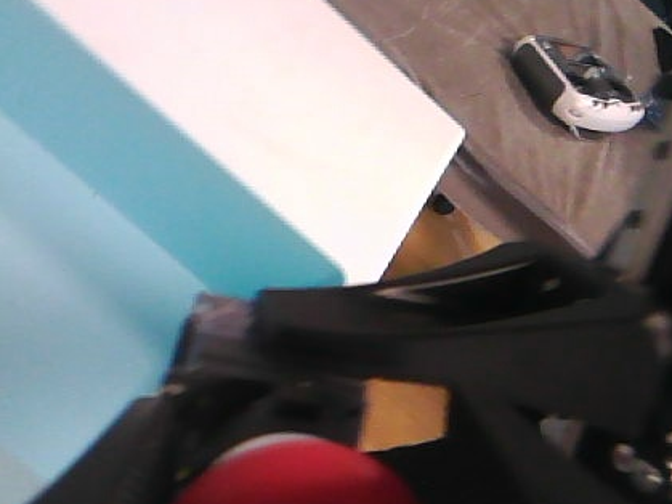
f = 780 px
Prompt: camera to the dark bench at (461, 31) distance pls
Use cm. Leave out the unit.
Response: 109

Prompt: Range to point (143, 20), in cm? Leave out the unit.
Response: 73

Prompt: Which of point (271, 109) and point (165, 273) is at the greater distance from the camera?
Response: point (271, 109)

